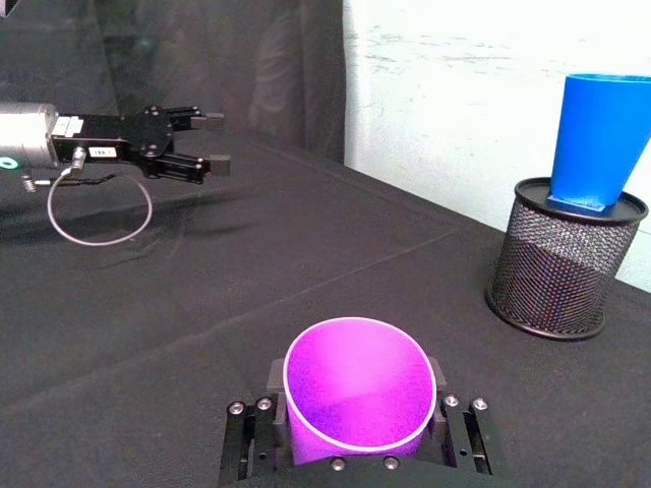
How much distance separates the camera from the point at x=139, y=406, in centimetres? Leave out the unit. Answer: 23.8
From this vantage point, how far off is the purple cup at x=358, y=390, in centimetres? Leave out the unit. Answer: 17.1
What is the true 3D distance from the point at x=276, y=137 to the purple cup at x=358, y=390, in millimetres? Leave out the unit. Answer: 818
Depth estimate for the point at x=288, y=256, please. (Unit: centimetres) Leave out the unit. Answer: 40.0
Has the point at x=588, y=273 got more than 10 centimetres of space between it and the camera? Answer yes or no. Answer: Yes
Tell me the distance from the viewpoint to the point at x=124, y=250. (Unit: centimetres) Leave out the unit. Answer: 40.4
